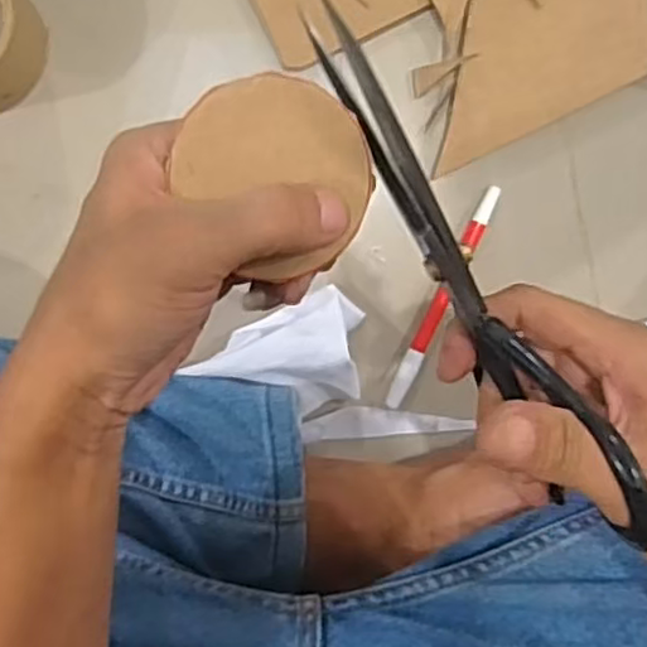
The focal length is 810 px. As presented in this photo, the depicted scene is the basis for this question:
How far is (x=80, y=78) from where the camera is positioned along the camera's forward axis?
473mm

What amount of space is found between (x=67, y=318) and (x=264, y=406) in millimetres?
214

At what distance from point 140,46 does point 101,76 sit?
0.098 ft

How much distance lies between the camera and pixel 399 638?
0.39 meters

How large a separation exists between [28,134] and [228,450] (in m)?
0.22

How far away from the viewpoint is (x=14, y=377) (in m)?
0.27

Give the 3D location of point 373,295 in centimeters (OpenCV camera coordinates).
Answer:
(2.9, -1.7, 49.2)

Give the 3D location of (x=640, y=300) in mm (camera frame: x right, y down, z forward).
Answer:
(187, -15, 502)

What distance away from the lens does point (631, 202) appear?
0.50m

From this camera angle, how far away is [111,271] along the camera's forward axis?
0.26m

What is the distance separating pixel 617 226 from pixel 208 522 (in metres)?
0.30

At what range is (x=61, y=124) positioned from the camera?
47.3cm

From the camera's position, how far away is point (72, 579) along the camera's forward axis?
29.6 centimetres

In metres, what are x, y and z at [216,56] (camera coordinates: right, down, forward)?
(-0.065, -0.160, 0.475)

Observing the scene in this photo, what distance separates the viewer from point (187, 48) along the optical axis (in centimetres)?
47.5

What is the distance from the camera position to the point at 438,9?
1.570ft
